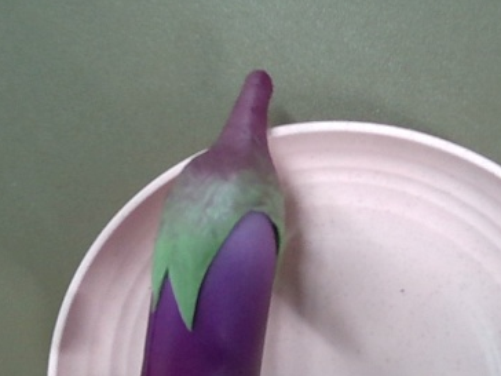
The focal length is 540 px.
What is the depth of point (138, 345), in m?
0.194
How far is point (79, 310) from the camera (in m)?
0.180
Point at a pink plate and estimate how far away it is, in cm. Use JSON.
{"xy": [435, 283], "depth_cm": 18.5}
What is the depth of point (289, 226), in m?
0.187
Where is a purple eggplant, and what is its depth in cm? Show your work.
Location: (219, 238)
Opposite edges: (152, 310), (265, 328)
Size in the image = √((265 − 152)² + (328 − 310)²) = 114 px
Actual size ≈ 3.2 cm
Distance = focal length × actual size / size in the image = 540 × 3.2 / 114 = 15.2 cm
